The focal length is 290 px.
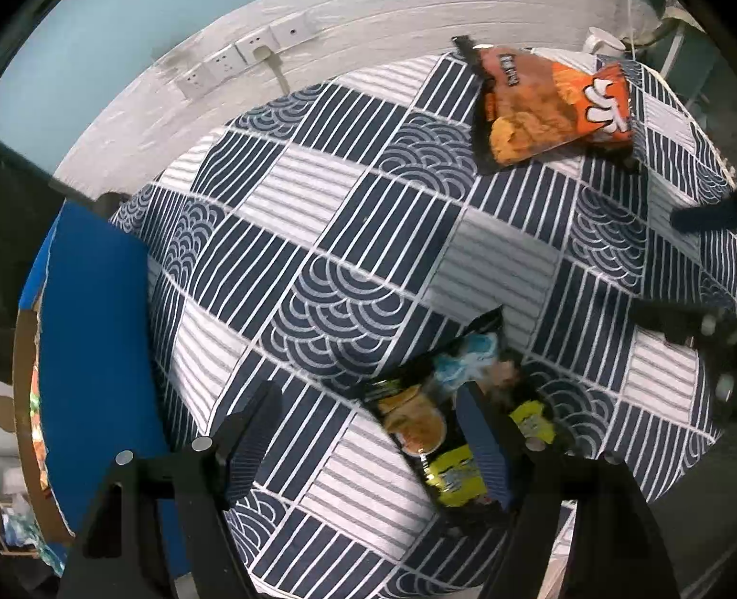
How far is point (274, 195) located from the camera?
0.666 ft

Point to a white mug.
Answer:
[601, 38]

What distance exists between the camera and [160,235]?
235 mm

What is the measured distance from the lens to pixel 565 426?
0.131 meters

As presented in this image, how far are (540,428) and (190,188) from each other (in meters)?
0.315

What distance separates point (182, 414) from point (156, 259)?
0.508 ft

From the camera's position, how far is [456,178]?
191 mm

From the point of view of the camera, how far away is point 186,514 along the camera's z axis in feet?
0.142

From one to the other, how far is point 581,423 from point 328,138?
0.882 feet

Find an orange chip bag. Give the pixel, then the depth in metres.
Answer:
[550, 104], 0.129 metres

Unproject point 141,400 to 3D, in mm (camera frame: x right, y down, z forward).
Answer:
(-179, 78, 169)

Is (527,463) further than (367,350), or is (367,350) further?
(367,350)

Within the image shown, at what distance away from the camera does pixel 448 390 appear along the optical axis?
0.431 ft

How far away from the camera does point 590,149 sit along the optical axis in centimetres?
17.6

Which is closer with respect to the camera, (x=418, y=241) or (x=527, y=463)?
(x=527, y=463)

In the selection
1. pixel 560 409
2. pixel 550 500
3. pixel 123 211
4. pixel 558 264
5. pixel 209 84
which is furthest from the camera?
pixel 209 84

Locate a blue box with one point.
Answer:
[97, 343]

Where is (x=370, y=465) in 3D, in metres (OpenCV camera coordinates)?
(0.001, 0.094, 0.149)

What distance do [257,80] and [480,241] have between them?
72.0cm

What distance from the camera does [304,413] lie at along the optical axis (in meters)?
0.161
